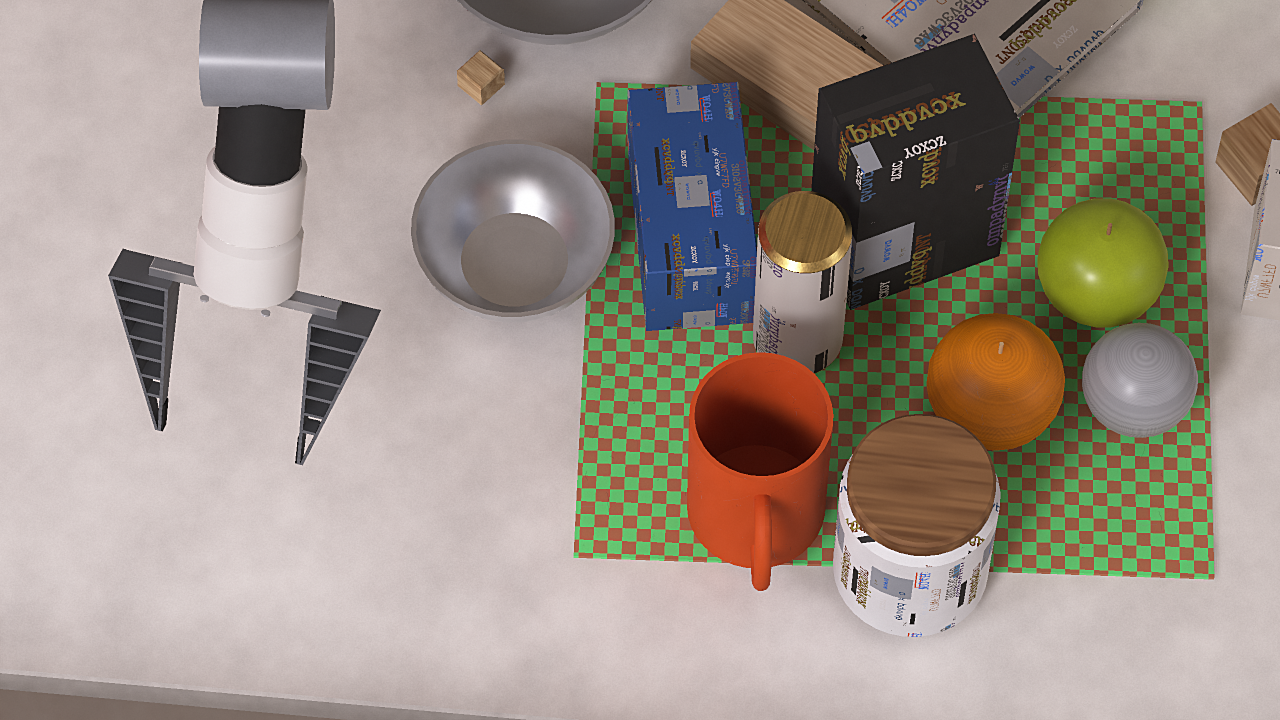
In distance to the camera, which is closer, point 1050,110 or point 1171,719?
point 1171,719

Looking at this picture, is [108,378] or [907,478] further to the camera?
[108,378]

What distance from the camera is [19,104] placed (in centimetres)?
268.0

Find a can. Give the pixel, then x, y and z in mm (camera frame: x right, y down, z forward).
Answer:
(802, 278), at (91, -46, 2481)

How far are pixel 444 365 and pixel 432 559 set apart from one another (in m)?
0.13

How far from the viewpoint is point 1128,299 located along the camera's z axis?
2558 mm

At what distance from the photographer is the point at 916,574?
243.3 centimetres

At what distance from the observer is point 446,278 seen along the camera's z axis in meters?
2.60

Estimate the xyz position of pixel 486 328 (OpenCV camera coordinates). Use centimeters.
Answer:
(-9.1, -1.9, 260.9)

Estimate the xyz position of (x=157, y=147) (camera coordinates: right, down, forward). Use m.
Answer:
(-0.292, -0.128, 2.666)

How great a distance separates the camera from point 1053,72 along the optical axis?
2.67m

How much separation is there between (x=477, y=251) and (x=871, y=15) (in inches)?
11.28

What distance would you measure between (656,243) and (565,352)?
0.318ft

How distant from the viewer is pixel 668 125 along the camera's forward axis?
2.59 meters

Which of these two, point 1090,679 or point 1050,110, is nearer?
point 1090,679

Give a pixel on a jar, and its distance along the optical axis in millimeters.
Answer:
[916, 525], 2414 millimeters

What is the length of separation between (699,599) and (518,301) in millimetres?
218

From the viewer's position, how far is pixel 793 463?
2560mm

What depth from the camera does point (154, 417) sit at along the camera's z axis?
2.44 meters
